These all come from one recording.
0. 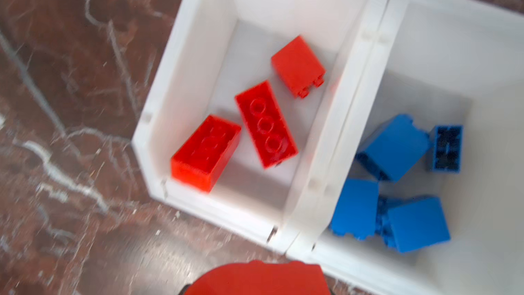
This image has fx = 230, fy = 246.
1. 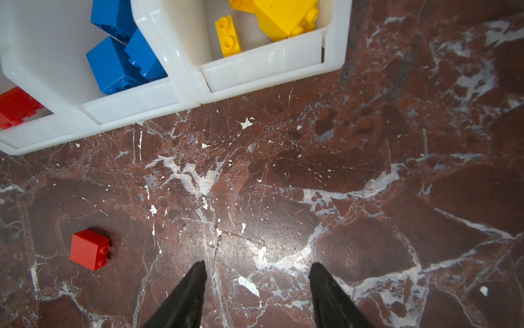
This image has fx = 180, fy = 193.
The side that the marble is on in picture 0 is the left.
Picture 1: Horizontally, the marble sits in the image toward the right.
